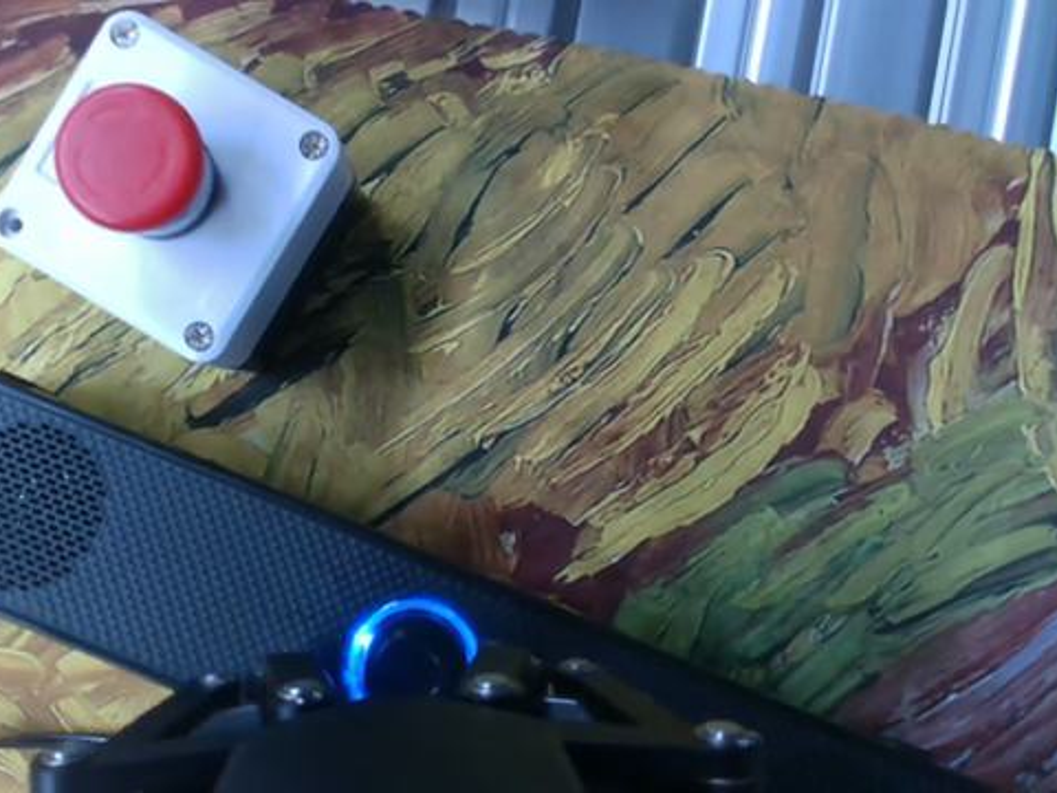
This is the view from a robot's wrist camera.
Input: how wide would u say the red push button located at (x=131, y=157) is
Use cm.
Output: 3.3
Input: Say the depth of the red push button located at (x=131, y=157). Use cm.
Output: 22.8
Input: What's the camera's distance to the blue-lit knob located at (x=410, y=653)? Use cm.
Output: 25.7
